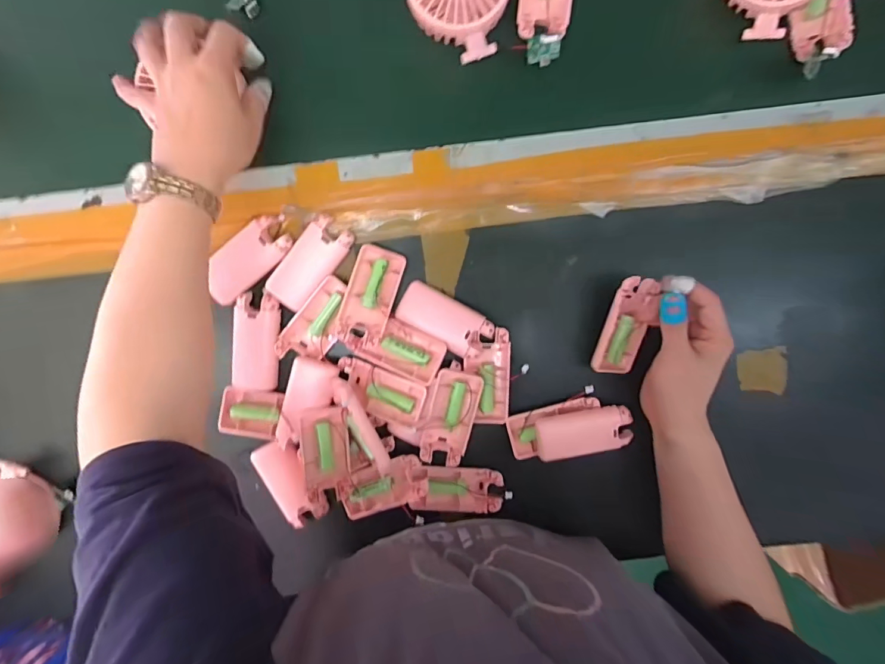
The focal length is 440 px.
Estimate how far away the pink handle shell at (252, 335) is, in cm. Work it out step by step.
Endpoints: (251, 292), (246, 390)
Real span ≈ 9.6 cm
Apparent span = √((251 - 246)² + (390 - 292)²) = 98 px
Distance from the camera = focal length × real span / apparent span = 440 × 9.6 / 98 = 43.1 cm
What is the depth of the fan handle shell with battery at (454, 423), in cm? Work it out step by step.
Endpoints: (456, 370), (429, 462)
Real span ≈ 9.5 cm
Apparent span = √((456 - 429)² + (462 - 370)²) = 96 px
Distance from the camera = focal length × real span / apparent span = 440 × 9.5 / 96 = 43.5 cm
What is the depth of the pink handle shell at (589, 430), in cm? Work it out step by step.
Endpoints: (535, 439), (632, 422)
Real span ≈ 9.8 cm
Apparent span = √((632 - 535)² + (439 - 422)²) = 98 px
Distance from the camera = focal length × real span / apparent span = 440 × 9.8 / 98 = 44.0 cm
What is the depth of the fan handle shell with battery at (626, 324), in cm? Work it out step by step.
Endpoints: (649, 278), (613, 373)
Real span ≈ 9.7 cm
Apparent span = √((649 - 613)² + (373 - 278)²) = 102 px
Distance from the camera = focal length × real span / apparent span = 440 × 9.7 / 102 = 41.8 cm
